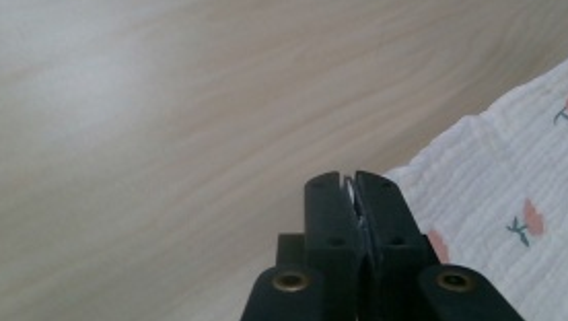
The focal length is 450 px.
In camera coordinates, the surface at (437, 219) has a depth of 17.9 cm.
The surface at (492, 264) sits 18.7 cm from the camera.
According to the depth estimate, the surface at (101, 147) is 22.9 cm from the camera.
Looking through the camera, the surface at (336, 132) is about 26.6 cm away.
